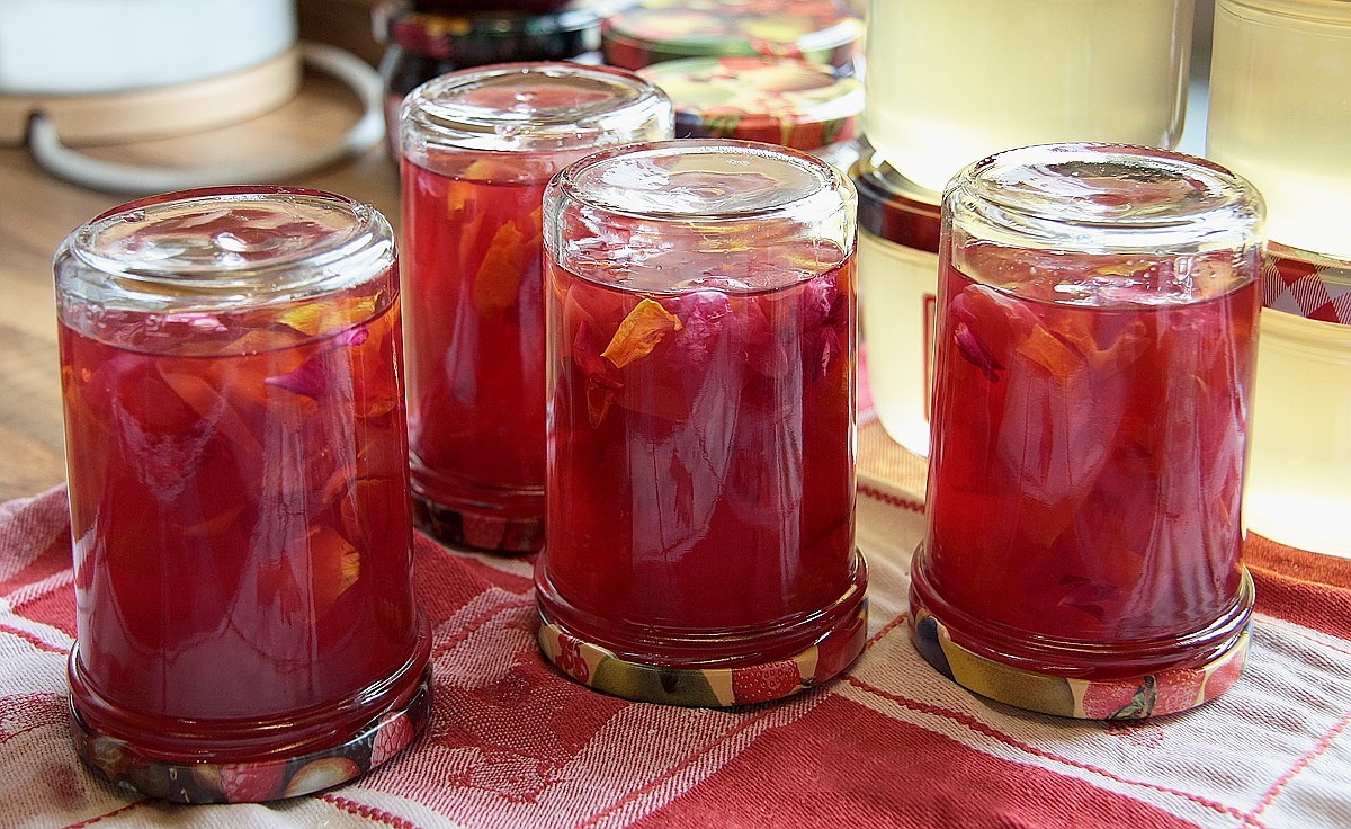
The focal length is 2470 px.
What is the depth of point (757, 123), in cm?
64.7
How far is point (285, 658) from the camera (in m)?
0.497
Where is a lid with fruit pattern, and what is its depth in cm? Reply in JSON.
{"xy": [761, 99], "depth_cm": 67.1}
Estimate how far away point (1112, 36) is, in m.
0.571
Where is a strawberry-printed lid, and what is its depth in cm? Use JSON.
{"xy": [259, 768], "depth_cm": 49.7}
